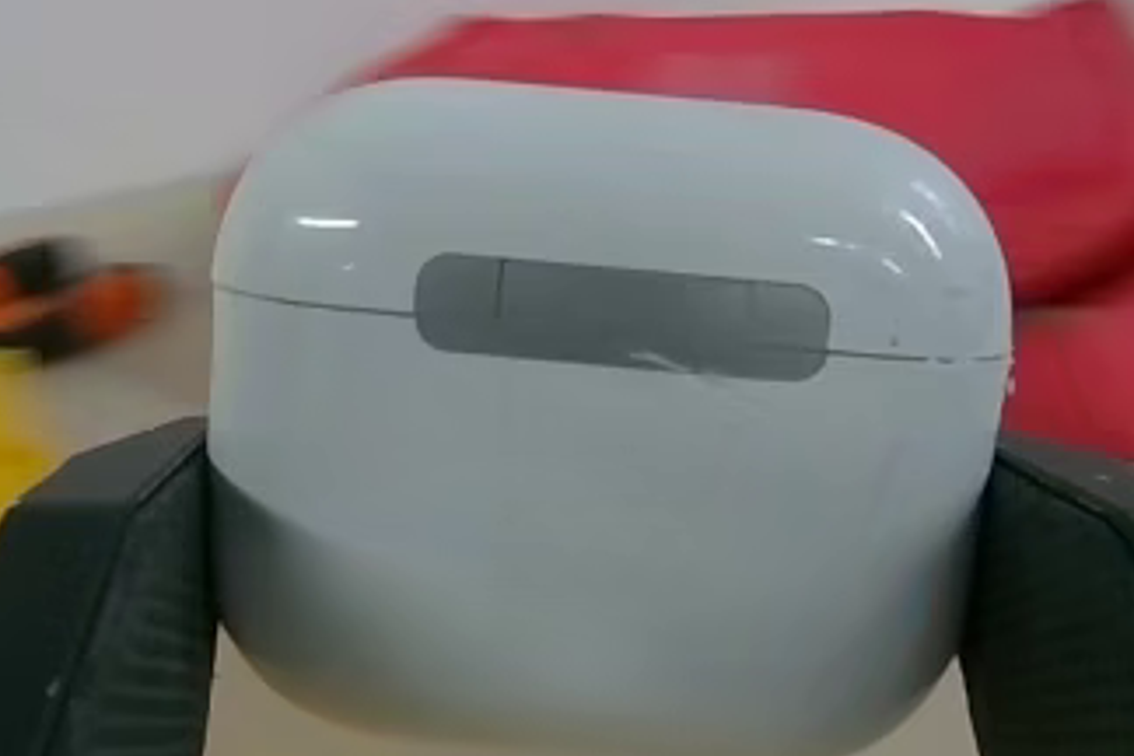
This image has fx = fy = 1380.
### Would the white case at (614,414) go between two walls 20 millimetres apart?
No

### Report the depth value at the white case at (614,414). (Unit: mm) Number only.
86

